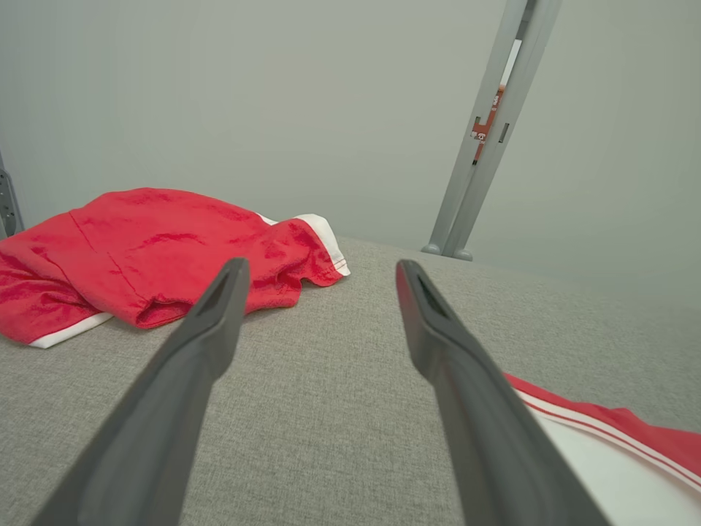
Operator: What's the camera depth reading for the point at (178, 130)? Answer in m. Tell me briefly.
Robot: That's 0.668 m.
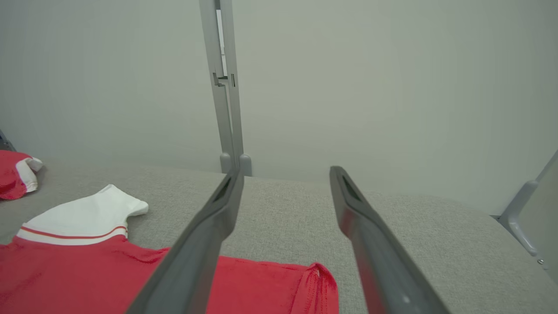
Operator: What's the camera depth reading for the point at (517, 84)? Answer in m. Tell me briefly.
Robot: That's 0.527 m.
